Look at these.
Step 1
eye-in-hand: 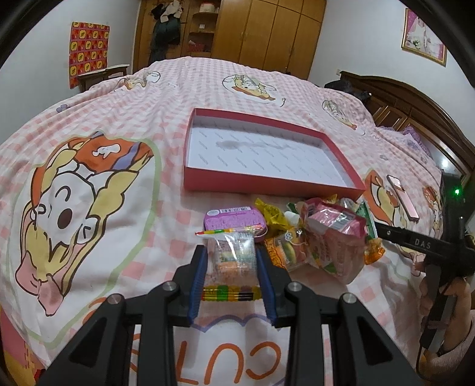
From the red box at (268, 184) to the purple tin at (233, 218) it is 6 cm.
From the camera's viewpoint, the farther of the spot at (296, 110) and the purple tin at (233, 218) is the spot at (296, 110).
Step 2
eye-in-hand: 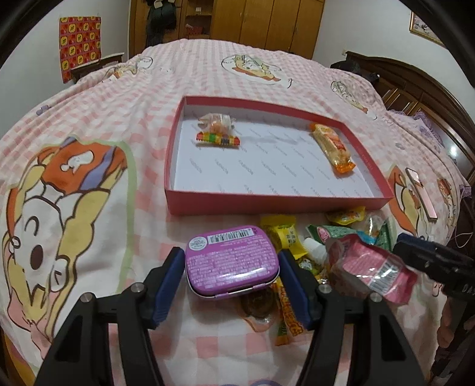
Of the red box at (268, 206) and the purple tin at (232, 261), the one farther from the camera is the red box.
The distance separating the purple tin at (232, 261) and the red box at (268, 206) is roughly 7 cm.
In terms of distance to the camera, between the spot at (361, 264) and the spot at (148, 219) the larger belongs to the spot at (148, 219).
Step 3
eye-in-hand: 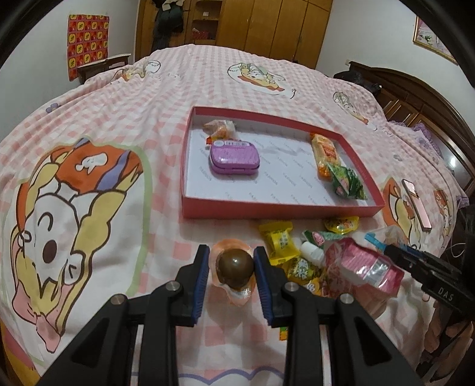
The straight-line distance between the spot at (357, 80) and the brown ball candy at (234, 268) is 169 cm.
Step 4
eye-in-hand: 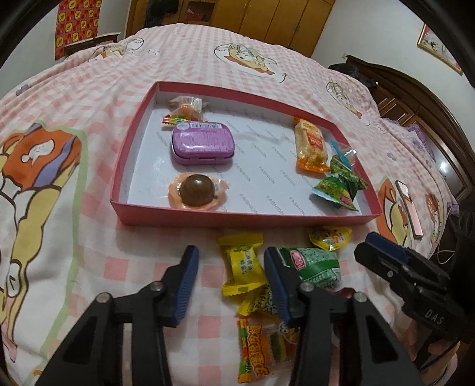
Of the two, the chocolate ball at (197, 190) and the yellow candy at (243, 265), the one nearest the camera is the yellow candy.
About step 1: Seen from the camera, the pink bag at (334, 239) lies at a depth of 13 cm.
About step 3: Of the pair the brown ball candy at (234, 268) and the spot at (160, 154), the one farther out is the spot at (160, 154).
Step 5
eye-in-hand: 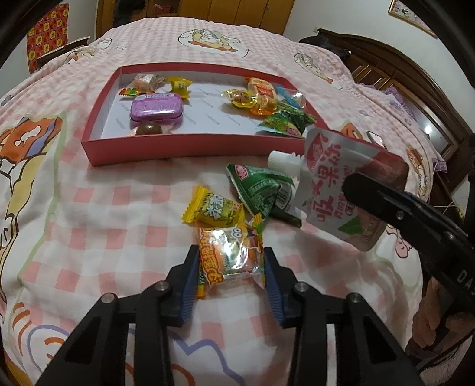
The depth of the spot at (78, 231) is 10 cm.
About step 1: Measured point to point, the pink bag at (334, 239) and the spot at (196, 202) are 14 cm apart.
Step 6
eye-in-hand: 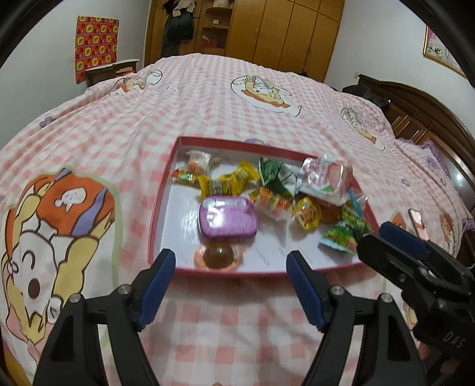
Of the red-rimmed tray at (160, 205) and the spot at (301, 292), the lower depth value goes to the spot at (301, 292).
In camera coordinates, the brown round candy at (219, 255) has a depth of 16 cm.
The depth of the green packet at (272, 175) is 22 cm.
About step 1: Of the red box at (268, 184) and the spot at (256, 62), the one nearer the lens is the red box at (268, 184).
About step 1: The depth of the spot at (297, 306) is 6 cm.
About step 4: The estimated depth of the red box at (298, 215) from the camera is 13 cm.
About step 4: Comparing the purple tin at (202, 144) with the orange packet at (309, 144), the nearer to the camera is the purple tin.
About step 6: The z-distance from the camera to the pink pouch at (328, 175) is 22 cm.
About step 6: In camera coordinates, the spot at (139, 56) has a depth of 220 cm.
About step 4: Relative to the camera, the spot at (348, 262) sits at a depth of 16 cm.
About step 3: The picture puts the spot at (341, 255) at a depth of 11 cm.
